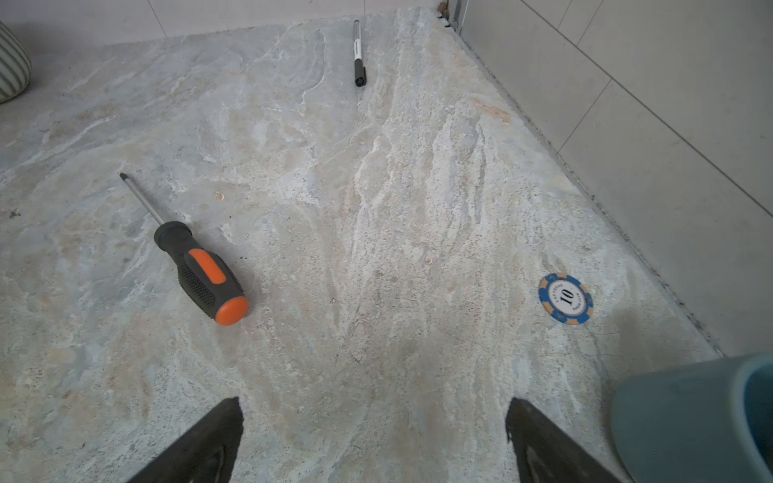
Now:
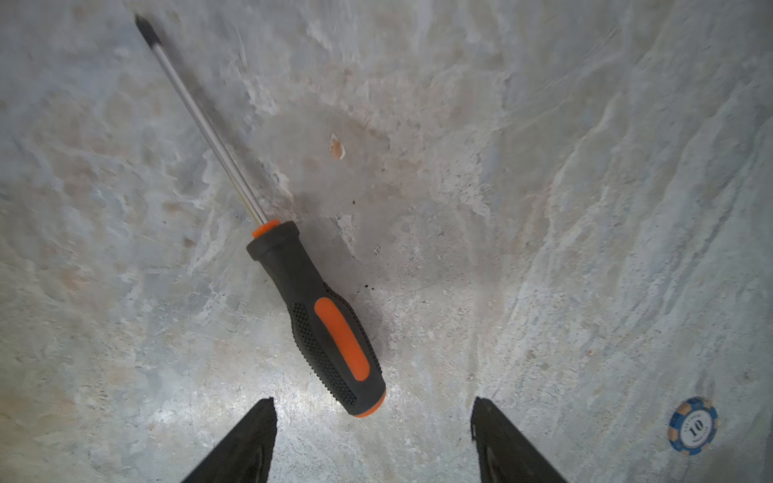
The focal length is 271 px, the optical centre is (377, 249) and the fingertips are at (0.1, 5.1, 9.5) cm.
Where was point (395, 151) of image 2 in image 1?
[253, 189]
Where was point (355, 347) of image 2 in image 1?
[215, 268]
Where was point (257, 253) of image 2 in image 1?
[157, 237]
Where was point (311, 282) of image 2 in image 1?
[191, 246]
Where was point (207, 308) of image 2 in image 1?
[131, 295]
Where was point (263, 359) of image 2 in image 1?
[165, 321]
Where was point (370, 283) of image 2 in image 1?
[244, 255]
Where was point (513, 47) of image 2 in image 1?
[311, 137]
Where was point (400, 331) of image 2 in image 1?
[269, 280]
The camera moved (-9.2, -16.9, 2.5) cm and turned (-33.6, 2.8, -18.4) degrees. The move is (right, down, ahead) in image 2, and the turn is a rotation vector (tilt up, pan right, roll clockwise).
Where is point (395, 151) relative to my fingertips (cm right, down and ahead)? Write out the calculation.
In image 1: (253, 189)
Lens distortion: small
Corrected for the turn = (253, 189) rotated by (33.6, -2.8, 18.4) degrees = (244, -106)
Shift in y = -106 − 151 = -257 px
Pixels from centre = -106 − 249 = -355 px
Depth = (focal length × move down − pixels from centre × move ahead) / shift = (271 × (-16.9) − (-355) × 2.5) / (-257) = (-4579.9 − (-887.5)) / (-257) = -3692.4 / (-257) = 14.4 cm
Right of the camera ≈ 0.9 cm
Down from the camera ≈ -4.9 cm
Offset = (right, down, depth) − fingertips = (0.9, -4.9, 14.4) − (0.1, 5.1, 9.5) = (0.8, -10.0, 4.9) cm
Between the fingers? no
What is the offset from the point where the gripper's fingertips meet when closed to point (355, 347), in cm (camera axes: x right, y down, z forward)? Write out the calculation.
In image 1: (215, 268)
Lens distortion: small
Corrected for the turn = (215, 268) rotated by (33.6, -2.8, 18.4) degrees = (190, 21)
Shift in y = 21 − 347 = -326 px
Pixels from centre = 21 − 249 = -228 px
Depth = (focal length × move down − pixels from centre × move ahead) / shift = (271 × (-16.9) − (-228) × 2.5) / (-326) = (-4579.9 − (-570)) / (-326) = -4009.9 / (-326) = 12.3 cm
Right of the camera ≈ -1.0 cm
Down from the camera ≈ 4.1 cm
Offset = (right, down, depth) − fingertips = (-1.0, 4.1, 12.3) − (0.1, 5.1, 9.5) = (-1.1, -1.0, 2.8) cm
Between the fingers? no
